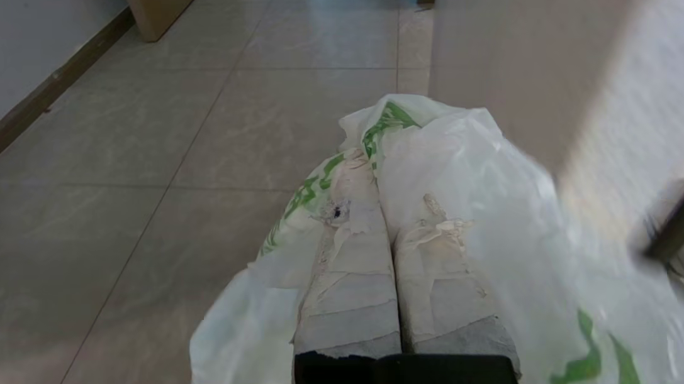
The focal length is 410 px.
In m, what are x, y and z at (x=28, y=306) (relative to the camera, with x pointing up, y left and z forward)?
(-0.249, 0.681, 0.888)

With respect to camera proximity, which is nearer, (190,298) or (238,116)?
(190,298)

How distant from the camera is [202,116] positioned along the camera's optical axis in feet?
4.38

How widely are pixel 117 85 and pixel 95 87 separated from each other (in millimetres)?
86

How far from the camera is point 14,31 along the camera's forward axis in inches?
51.17

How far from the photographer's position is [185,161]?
1183 millimetres

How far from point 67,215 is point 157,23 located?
1010 millimetres

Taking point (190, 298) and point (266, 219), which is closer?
point (190, 298)

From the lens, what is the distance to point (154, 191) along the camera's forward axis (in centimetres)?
110.8

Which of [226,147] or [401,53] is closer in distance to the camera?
[226,147]

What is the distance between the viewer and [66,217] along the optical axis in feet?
3.47

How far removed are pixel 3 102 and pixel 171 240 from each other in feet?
2.68

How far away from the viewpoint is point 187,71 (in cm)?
153.8

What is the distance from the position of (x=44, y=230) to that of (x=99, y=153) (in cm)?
29.6

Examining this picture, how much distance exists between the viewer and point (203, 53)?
1.63m

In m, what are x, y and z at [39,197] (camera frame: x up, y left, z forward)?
(-0.014, 0.833, 1.120)

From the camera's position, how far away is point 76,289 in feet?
2.98
